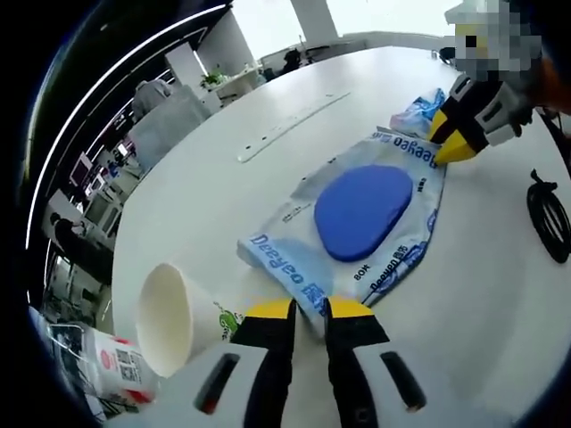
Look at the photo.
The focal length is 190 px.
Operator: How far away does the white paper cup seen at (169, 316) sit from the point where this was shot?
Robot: Roughly 3.2 in.
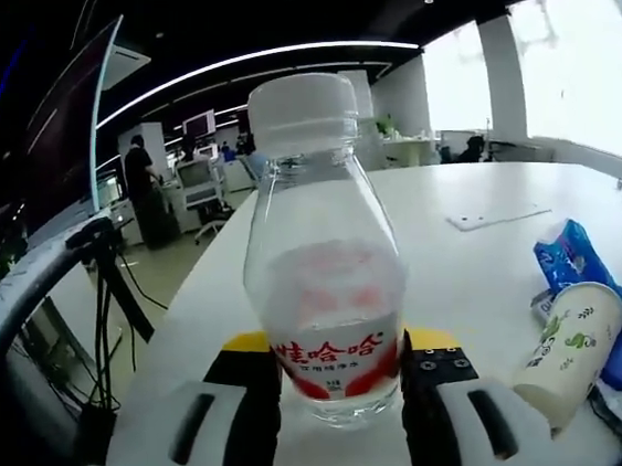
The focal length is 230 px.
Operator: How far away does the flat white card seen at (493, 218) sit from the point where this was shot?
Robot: Roughly 13.2 in.
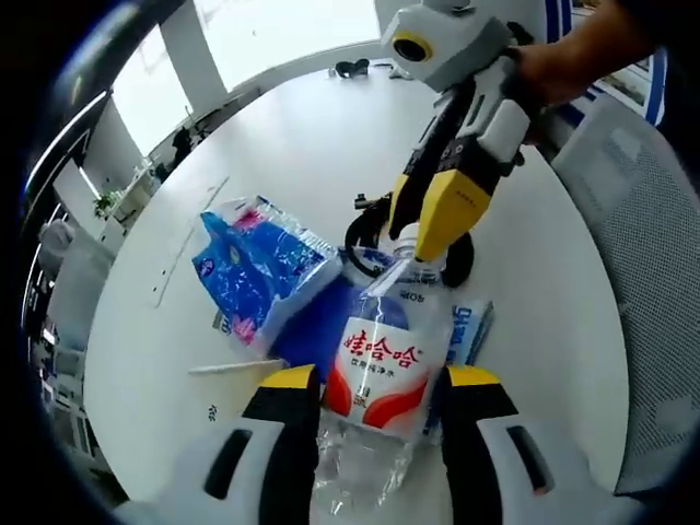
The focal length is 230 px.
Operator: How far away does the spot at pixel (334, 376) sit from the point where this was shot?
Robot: Roughly 3.7 in.
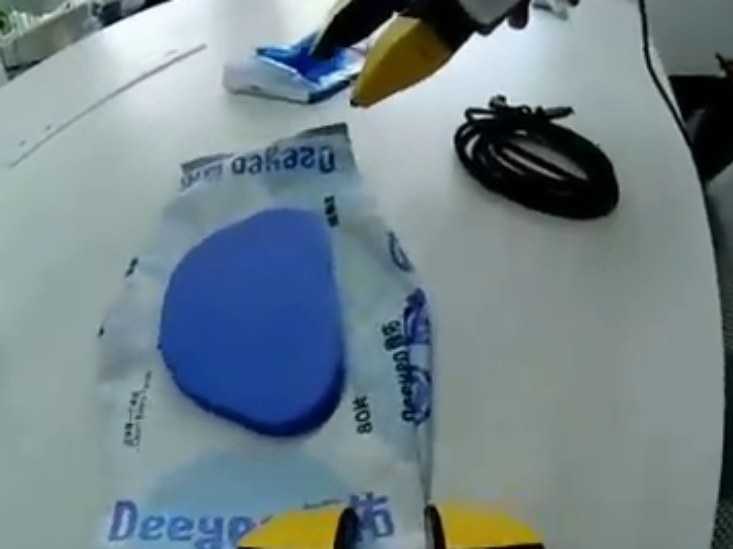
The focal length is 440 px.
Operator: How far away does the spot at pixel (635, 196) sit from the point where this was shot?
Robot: Roughly 9.7 in.
